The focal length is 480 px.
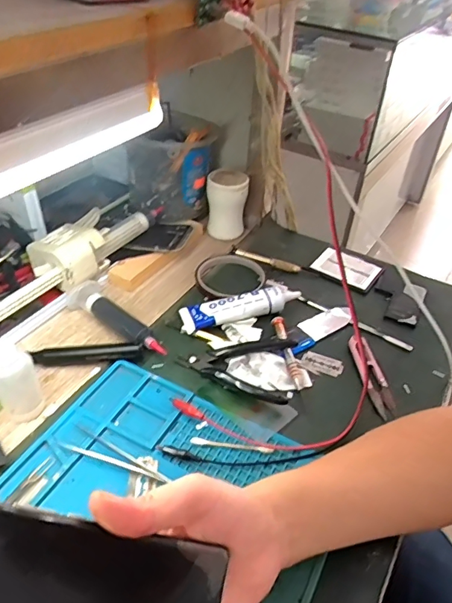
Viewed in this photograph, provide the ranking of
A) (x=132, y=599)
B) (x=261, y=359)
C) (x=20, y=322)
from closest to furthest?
(x=132, y=599), (x=261, y=359), (x=20, y=322)

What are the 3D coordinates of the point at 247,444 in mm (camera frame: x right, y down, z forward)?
(18, 123, 409)

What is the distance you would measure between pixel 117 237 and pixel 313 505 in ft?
1.275

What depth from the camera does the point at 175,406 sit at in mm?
436

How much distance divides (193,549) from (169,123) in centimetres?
55.9

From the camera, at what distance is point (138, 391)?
1.481ft

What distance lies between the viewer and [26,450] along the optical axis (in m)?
0.402

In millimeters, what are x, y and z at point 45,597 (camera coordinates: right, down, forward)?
(-86, 142, 228)

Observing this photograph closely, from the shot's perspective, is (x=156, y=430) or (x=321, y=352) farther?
(x=321, y=352)

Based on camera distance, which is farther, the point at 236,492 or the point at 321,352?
the point at 321,352

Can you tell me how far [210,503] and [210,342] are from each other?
0.249m

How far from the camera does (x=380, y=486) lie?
332 millimetres

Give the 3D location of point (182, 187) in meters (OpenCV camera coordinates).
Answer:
(-0.057, -0.149, 0.629)

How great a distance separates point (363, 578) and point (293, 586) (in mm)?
50

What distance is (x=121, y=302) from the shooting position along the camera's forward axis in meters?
0.567

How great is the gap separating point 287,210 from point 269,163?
97mm

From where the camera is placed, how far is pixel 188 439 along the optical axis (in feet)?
1.369

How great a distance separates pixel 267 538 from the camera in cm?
29.0

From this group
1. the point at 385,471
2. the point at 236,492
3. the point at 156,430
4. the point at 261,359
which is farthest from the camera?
the point at 261,359

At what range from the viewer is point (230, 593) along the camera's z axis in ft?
0.887

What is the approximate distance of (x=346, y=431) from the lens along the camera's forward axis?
0.431 metres

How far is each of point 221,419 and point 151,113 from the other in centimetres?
26.9

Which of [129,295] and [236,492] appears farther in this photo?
[129,295]
